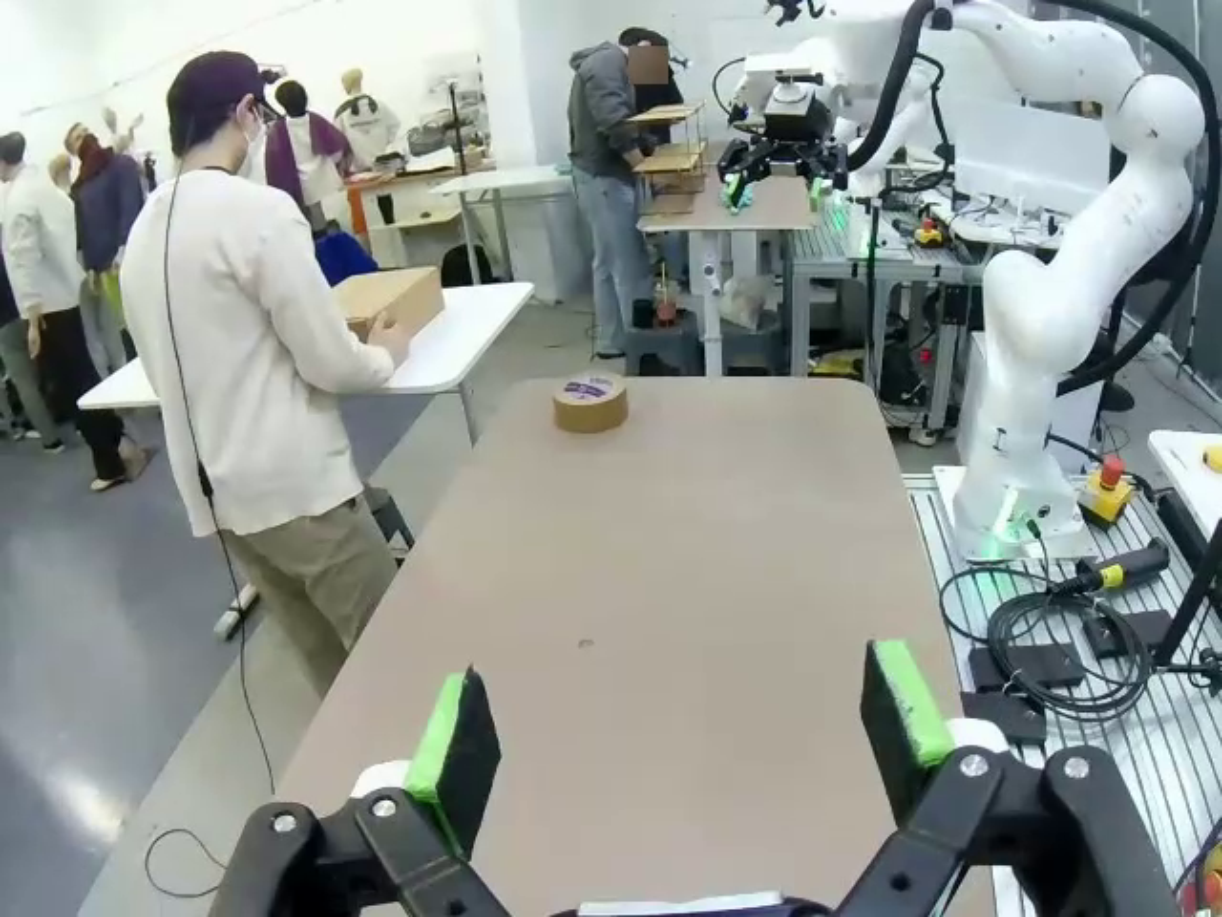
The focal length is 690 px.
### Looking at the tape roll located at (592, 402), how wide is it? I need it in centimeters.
10.6 centimeters

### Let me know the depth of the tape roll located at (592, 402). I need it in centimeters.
97.3 centimeters

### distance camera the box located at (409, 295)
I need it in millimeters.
1370 millimeters

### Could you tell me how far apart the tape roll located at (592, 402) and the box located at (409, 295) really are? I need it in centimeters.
61.7 centimeters

